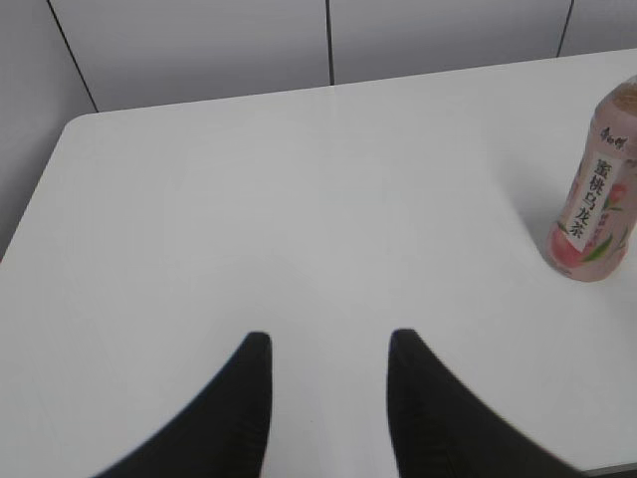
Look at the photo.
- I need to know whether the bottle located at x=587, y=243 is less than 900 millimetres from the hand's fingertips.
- Yes.
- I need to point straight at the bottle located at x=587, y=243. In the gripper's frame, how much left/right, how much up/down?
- Right: 223 millimetres; down: 93 millimetres.
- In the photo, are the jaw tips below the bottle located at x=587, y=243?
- Yes.
